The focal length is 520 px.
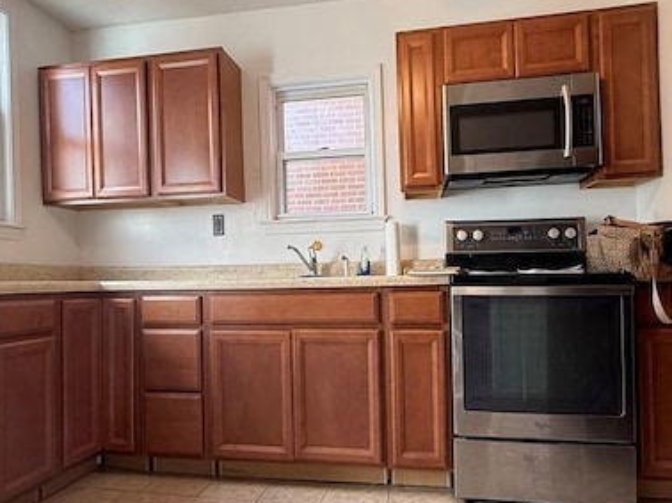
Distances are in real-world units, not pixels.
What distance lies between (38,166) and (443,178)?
89.1 inches

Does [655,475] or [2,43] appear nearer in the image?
[655,475]

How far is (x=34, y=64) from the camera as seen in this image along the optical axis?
2.93 m

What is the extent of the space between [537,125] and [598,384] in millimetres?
1216

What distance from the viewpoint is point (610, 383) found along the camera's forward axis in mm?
2090

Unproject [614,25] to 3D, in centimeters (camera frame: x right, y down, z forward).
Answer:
(128, -103, 255)

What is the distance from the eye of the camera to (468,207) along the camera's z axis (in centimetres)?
289

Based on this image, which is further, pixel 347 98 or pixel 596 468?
pixel 347 98

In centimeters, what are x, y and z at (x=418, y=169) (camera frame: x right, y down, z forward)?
(41, -41, 269)

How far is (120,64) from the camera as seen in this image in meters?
2.84

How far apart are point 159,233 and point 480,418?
2.11 metres

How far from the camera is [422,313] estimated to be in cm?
227

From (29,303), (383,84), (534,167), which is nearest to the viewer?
(29,303)

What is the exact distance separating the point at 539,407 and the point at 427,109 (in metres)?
1.50

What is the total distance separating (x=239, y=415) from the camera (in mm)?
2356

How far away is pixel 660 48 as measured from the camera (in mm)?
2518

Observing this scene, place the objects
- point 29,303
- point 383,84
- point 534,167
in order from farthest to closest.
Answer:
point 383,84 > point 534,167 > point 29,303

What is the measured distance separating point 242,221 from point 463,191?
1.26 meters

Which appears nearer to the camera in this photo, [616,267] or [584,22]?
[616,267]

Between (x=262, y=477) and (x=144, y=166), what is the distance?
68.4 inches

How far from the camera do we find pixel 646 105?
2.51 metres

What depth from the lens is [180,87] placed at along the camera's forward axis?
9.15 ft

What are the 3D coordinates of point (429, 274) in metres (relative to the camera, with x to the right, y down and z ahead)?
(0.40, 0.11, 2.26)
